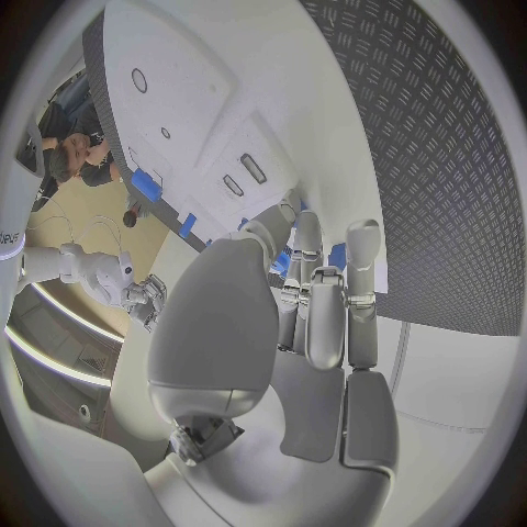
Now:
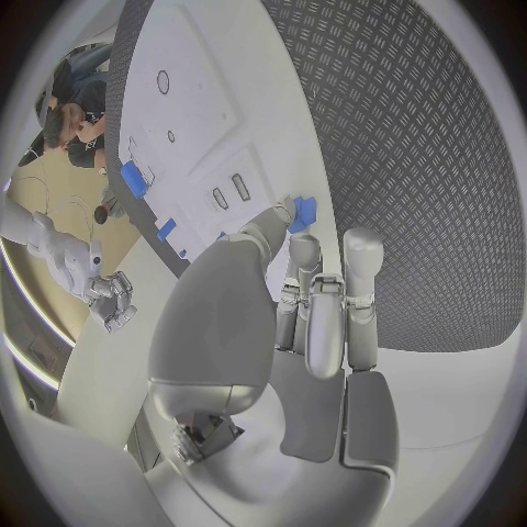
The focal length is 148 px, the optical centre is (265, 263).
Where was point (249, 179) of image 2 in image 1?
[262, 157]
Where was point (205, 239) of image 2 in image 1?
[228, 227]
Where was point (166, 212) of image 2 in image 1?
[184, 207]
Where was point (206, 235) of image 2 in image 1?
[228, 223]
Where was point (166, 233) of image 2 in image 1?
[189, 226]
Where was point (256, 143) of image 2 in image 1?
[261, 109]
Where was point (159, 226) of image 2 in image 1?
[182, 221]
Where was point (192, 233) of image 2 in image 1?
[214, 223]
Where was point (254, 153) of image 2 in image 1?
[261, 122]
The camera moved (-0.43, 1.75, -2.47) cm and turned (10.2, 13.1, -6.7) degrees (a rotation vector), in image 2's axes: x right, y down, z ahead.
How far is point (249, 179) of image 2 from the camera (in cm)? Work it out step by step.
In image 1: (262, 157)
Lens distortion: too large to triangulate
Estimated depth: about 12.7 cm
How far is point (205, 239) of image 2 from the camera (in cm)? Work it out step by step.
In image 1: (228, 227)
Lens distortion: too large to triangulate
Estimated depth: about 25.1 cm
